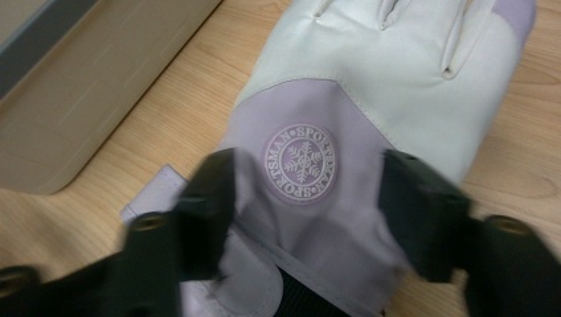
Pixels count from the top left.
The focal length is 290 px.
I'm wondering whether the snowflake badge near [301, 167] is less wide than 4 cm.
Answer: Yes
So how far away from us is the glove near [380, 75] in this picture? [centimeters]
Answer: 10.9 cm
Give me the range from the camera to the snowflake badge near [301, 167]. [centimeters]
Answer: 10.1 cm
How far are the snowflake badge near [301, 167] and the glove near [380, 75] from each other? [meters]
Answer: 0.047 m
